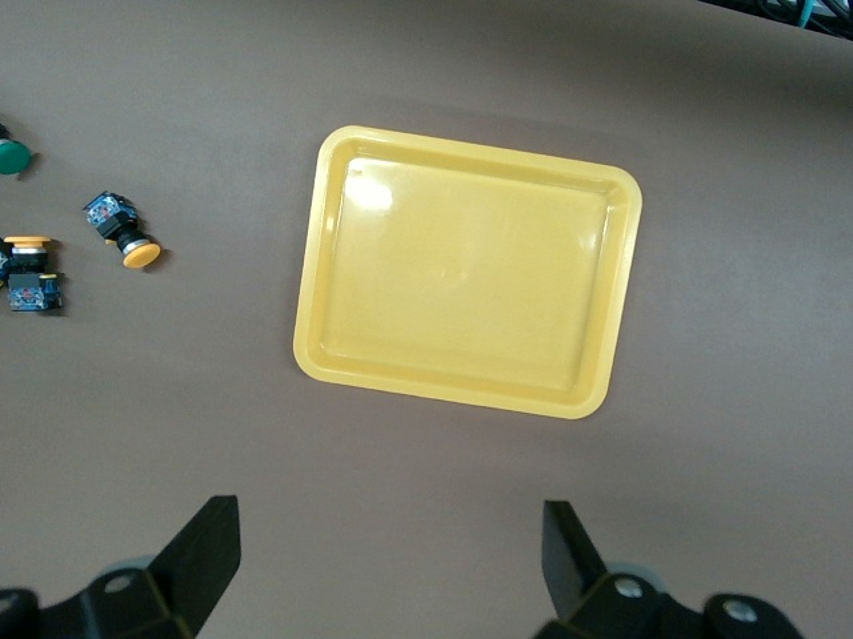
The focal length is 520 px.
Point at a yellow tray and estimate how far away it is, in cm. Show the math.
Pixel: (467, 269)
Opposite edges: (307, 248), (623, 297)
Size in pixels = √((623 - 307)² + (297 - 248)²) = 320 px
True size ≈ 33.6 cm
Distance from the camera = focal length · true size / size in pixels = 520 · 33.6 / 320 = 54.6 cm
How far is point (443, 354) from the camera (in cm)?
56.8
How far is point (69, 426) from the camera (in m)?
0.579
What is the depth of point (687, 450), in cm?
57.3
